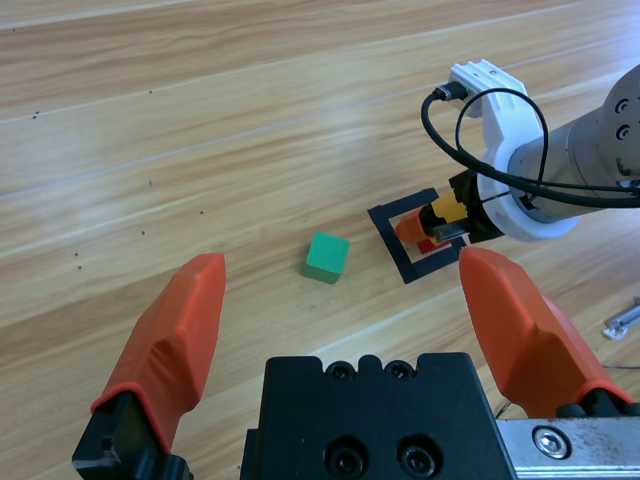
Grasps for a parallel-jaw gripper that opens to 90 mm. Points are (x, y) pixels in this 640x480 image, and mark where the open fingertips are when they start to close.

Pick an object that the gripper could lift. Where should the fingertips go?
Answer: [[297, 254], [349, 270]]

